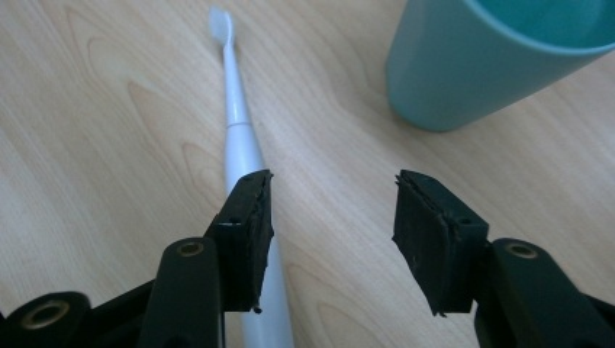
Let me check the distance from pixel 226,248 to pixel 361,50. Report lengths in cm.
18.8
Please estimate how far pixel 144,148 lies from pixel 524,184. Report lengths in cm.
24.5
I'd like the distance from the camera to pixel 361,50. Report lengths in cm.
21.9
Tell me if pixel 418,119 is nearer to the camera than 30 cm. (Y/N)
Y
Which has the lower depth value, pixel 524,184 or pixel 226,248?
pixel 226,248
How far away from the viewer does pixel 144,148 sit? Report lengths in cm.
19.5
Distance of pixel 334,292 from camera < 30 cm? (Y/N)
Y
